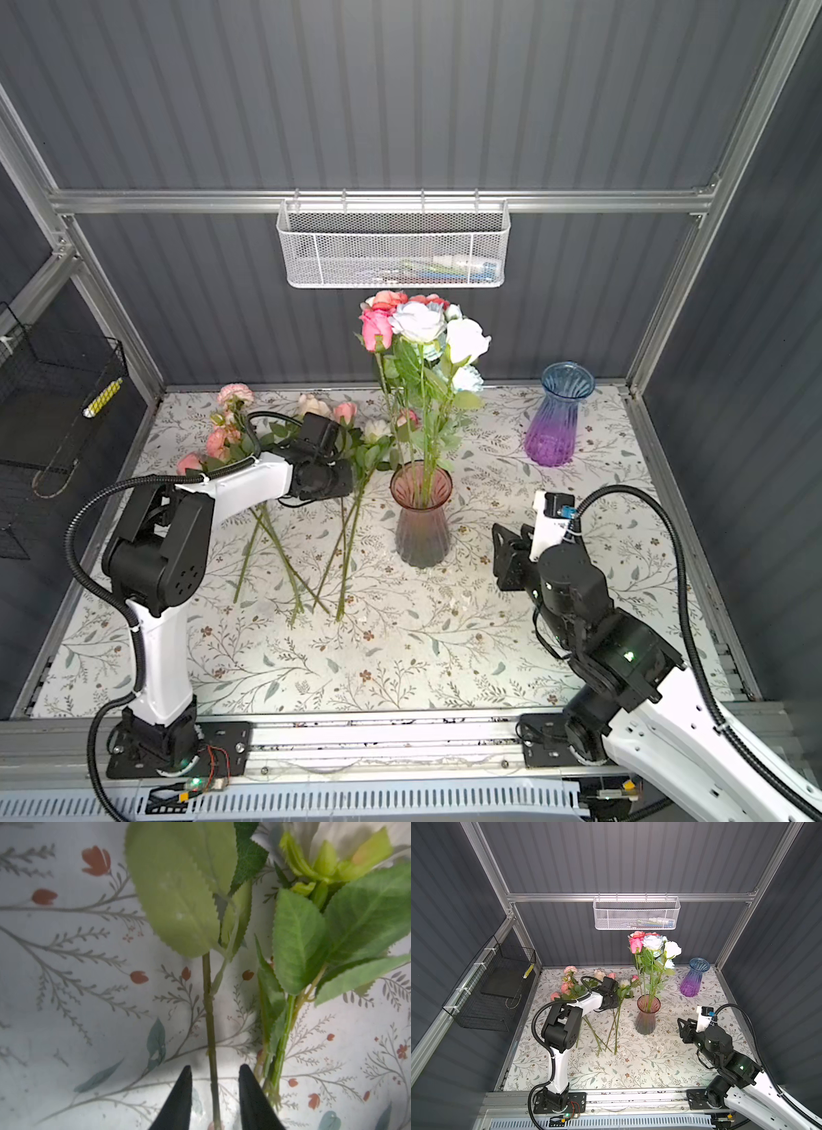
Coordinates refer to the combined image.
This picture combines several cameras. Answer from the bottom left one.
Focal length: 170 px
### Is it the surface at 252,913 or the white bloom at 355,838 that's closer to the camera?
the white bloom at 355,838

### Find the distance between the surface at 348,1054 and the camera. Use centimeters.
13.3 centimeters

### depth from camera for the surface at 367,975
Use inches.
2.8 inches

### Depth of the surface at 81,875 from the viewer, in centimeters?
10.0 centimeters

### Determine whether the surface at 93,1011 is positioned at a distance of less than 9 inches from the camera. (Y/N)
Y

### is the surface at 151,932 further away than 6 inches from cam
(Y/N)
N

